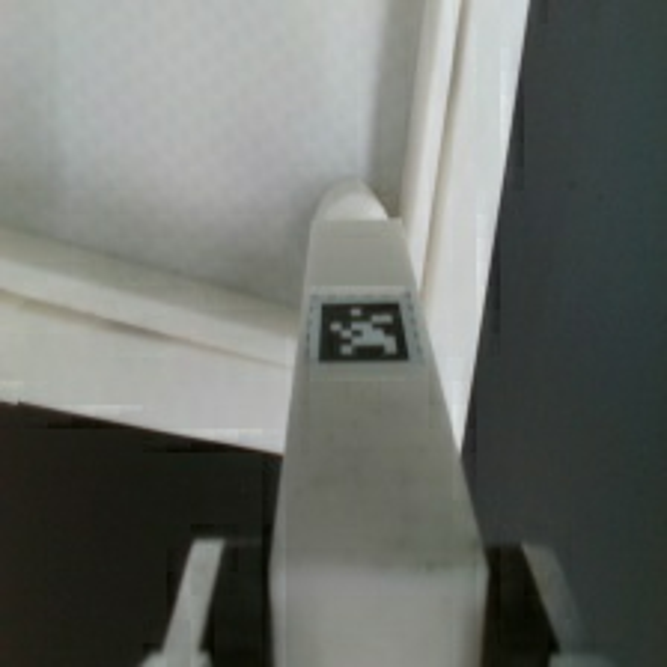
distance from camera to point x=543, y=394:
8.8 in
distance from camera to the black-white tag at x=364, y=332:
4.1 in
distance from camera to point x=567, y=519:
9.3 in
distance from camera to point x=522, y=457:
9.0 in
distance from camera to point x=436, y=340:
7.3 in
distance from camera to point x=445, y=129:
6.8 in
